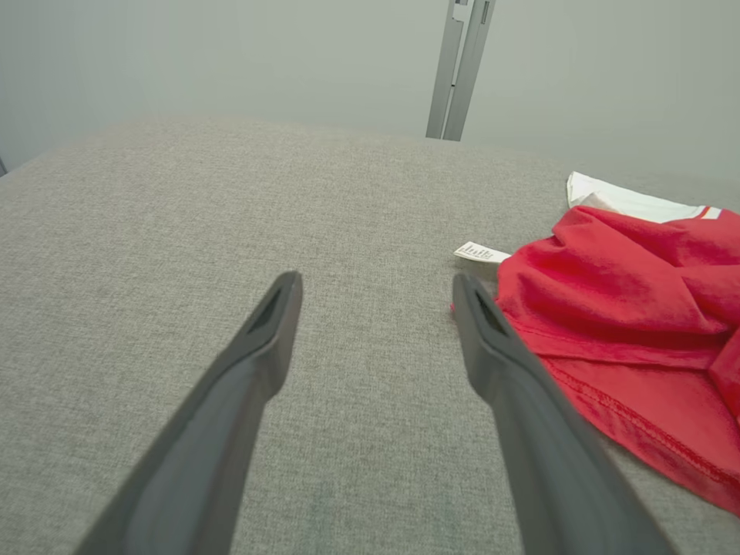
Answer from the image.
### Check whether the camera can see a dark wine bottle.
No.

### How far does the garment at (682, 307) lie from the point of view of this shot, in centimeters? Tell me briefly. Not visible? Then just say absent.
Depth: 19.6 centimeters.

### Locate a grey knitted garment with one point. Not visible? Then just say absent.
absent

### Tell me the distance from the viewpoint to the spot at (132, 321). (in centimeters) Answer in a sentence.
The spot at (132, 321) sits about 20.5 centimeters away.

